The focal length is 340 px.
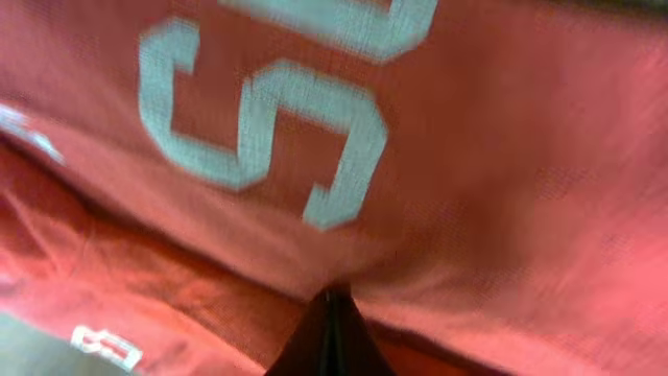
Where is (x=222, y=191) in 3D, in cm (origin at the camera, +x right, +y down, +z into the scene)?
(-2.9, 0.1, 9.0)

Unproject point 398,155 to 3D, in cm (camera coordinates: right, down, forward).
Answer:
(1.4, -0.6, 6.9)

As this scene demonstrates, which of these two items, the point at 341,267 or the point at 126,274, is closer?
the point at 341,267

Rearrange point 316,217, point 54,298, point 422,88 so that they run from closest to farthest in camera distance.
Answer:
point 422,88, point 316,217, point 54,298

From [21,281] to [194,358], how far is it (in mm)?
98

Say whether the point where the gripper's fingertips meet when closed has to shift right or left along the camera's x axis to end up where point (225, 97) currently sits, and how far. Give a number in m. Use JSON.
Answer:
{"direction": "left", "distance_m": 0.023}

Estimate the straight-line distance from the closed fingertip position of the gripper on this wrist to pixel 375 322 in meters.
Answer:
0.014

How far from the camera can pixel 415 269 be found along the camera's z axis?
8.2 cm

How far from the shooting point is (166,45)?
72 mm

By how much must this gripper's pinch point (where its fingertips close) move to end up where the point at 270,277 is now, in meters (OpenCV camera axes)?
(-0.019, -0.007, 0.011)

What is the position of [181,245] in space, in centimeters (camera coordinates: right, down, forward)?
(-5.2, 2.1, 11.8)

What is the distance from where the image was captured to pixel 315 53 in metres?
0.064

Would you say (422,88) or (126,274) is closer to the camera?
(422,88)

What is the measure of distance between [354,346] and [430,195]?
33mm

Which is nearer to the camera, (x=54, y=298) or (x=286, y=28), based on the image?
(x=286, y=28)

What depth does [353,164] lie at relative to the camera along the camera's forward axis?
0.073m

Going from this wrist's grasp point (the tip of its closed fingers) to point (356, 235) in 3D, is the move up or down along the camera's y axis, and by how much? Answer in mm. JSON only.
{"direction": "up", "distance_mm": 23}

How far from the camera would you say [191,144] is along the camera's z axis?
3.33 inches

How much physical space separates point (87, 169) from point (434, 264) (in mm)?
109

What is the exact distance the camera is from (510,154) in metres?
0.062

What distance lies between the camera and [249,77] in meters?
0.070

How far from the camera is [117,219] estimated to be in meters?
0.124

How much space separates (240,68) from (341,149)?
0.027m

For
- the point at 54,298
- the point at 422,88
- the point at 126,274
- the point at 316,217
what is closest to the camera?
the point at 422,88

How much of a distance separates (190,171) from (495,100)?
0.074 m

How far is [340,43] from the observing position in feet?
0.201

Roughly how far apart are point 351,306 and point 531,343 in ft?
0.147
